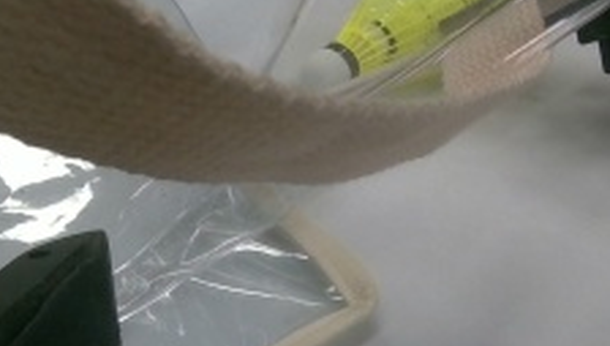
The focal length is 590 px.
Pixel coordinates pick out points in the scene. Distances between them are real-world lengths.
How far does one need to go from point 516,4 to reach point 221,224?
0.364 ft

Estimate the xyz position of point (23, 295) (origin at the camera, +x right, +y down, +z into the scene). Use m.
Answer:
(-0.034, 0.015, 0.070)

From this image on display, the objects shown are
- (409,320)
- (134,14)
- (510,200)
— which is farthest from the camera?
(510,200)

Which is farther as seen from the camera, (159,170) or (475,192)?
(475,192)

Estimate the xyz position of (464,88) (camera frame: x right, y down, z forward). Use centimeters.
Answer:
(3.8, -2.0, 14.0)

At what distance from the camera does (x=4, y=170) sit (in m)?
0.216

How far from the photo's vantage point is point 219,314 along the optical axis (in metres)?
0.174

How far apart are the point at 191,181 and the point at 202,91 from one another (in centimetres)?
2.0

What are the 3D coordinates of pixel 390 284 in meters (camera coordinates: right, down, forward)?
(0.029, 0.038, 0.198)

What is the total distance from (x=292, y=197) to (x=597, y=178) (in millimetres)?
149

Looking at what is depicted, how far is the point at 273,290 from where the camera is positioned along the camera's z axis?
185 millimetres

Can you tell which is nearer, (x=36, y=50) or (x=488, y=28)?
(x=36, y=50)

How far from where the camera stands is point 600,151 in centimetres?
29.0

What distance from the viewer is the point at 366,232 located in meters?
0.217

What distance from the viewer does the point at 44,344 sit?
7.1 centimetres

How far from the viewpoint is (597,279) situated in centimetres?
21.5

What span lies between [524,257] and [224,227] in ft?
0.371

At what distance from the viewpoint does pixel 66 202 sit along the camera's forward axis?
20.7 cm

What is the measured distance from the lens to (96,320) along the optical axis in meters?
0.084

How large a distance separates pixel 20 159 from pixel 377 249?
0.135m

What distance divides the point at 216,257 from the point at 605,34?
212 mm

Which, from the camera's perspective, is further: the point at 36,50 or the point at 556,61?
the point at 556,61

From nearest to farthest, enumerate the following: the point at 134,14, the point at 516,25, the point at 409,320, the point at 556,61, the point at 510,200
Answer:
1. the point at 134,14
2. the point at 516,25
3. the point at 409,320
4. the point at 510,200
5. the point at 556,61
